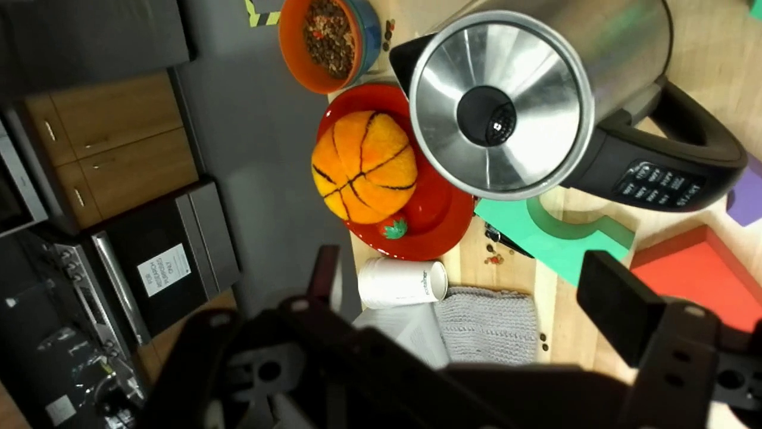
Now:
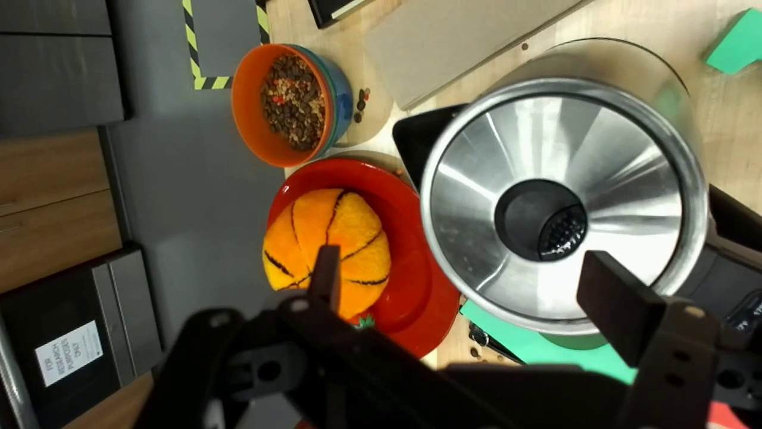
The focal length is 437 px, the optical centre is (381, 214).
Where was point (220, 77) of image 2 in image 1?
[273, 12]
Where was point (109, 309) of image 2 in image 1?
[193, 233]
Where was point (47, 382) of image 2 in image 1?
[149, 293]
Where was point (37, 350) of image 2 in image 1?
[138, 267]
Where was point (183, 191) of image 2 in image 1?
[246, 126]
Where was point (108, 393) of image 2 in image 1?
[198, 305]
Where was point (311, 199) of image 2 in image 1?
[347, 119]
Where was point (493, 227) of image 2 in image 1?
[457, 124]
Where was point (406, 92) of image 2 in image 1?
[424, 20]
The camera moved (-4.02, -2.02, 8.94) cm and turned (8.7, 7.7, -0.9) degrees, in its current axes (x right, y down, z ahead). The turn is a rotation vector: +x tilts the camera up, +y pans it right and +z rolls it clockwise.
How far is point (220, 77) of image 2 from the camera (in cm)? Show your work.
Match in image 1: (273, 12)
Lens distortion: small
Without the rotation = (273, 12) rotated by (-8.7, -7.7, 0.9) degrees = (219, 79)
Shift in y = 79 - 77 = 2 px, too small to triangulate
Estimated depth ≈ 180.7 cm
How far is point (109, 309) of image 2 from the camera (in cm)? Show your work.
Match in image 1: (193, 233)
Lens distortion: small
Without the rotation = (193, 233) rotated by (-8.7, -7.7, 0.9) degrees = (113, 301)
Shift in y = 301 - 309 = -8 px, too small to triangulate
Estimated depth ≈ 228.7 cm
